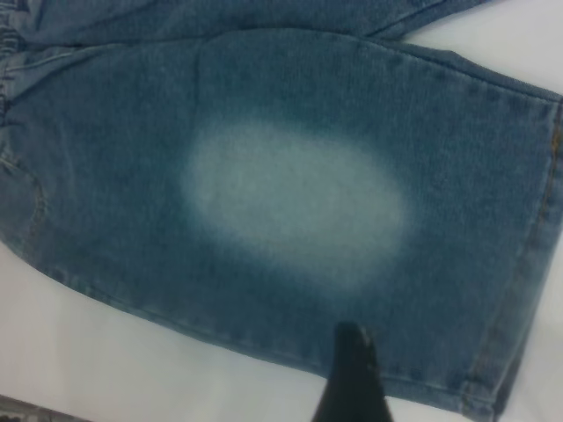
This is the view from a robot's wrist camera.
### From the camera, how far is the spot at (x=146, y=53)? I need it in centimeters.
The spot at (x=146, y=53) sits about 41.1 centimeters away.

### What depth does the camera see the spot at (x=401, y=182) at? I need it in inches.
Its depth is about 12.9 inches.

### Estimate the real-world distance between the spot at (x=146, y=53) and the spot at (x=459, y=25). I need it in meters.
Straight line: 0.227 meters.

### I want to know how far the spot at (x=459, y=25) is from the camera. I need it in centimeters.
The camera is 32.9 centimeters from the spot at (x=459, y=25).

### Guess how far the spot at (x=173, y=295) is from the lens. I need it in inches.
15.3 inches.

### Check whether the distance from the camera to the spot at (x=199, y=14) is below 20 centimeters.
No

